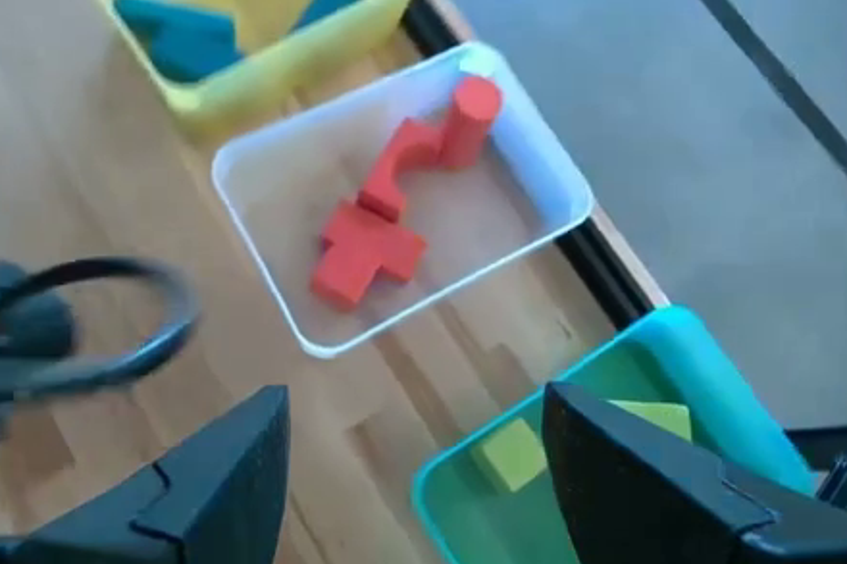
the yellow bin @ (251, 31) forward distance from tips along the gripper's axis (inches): 14.7
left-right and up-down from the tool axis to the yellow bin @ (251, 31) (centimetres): 9.0 left and 7.9 up
